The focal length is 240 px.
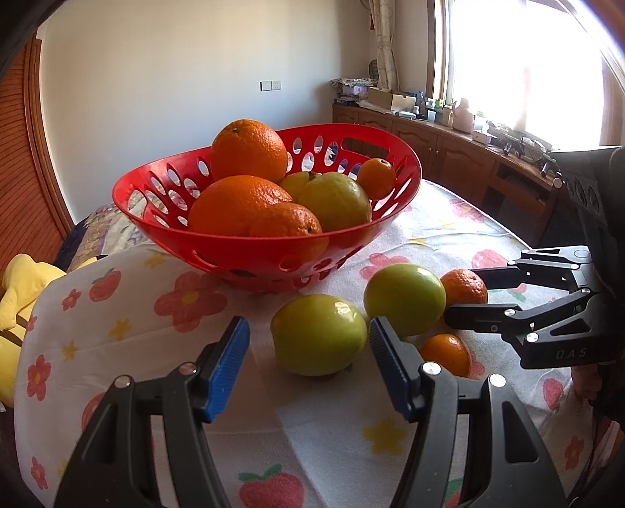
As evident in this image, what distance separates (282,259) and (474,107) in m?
1.74

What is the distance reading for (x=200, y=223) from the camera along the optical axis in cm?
16.4

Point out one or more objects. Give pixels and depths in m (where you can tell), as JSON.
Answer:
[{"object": "yellow plush toy", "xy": [24, 281]}, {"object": "red perforated basket", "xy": [274, 254], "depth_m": 0.105}, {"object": "smaller orange", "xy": [445, 354], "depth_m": 0.115}, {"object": "mandarin", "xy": [465, 285], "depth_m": 0.145}]

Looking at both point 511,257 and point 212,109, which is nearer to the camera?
point 511,257

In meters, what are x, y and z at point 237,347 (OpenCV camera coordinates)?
(-0.031, 0.038, 0.095)

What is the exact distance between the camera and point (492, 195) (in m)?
1.05

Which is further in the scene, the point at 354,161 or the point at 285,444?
the point at 354,161

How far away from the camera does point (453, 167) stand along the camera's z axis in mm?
1132

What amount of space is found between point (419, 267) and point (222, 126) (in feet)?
6.50

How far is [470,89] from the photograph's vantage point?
1.15m

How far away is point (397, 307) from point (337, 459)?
0.10 meters

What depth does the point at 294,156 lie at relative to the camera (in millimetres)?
276

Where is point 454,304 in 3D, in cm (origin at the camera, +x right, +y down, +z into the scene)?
(9.9, 3.1, 14.2)

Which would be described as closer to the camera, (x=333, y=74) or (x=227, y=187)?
(x=227, y=187)

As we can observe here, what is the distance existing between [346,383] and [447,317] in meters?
0.08

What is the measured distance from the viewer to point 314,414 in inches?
4.72

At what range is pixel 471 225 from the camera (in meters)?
0.28

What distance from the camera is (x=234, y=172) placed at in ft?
0.65
